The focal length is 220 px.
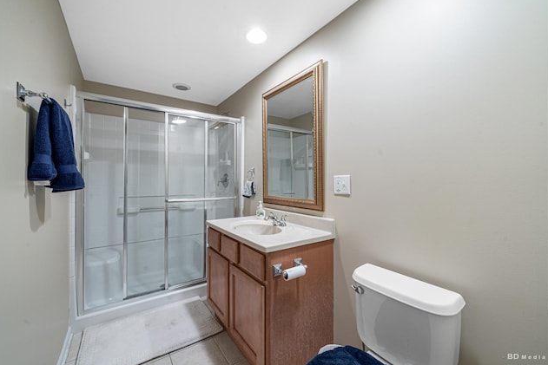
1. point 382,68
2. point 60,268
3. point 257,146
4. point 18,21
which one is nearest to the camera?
point 18,21

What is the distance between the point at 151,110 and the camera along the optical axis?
2.23 meters

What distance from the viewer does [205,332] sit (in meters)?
1.77

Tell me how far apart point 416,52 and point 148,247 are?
9.03 ft

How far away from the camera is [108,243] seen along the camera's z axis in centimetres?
225

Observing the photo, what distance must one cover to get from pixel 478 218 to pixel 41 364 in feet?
7.01

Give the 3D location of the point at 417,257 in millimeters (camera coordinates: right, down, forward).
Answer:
(699, 369, 1079)

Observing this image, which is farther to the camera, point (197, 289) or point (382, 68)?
point (197, 289)

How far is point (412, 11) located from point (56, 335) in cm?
273

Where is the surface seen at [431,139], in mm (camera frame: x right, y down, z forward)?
(735, -203, 1033)

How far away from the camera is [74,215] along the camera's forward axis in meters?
1.82

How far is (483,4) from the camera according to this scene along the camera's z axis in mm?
871

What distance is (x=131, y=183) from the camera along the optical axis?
7.55ft

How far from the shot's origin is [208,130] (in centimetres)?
262

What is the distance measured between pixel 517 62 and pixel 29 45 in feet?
6.52

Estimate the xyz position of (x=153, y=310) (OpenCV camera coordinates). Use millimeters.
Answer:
(-1134, 1207, 2088)

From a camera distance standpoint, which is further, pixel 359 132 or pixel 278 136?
pixel 278 136

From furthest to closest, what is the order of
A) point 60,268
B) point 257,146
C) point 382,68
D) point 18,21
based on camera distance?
point 257,146 > point 60,268 > point 382,68 > point 18,21

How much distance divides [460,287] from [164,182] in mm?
2480

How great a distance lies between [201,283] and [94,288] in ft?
3.17

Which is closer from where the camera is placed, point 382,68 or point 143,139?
point 382,68

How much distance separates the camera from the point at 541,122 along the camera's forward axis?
2.04 ft

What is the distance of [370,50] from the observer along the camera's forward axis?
4.24 feet
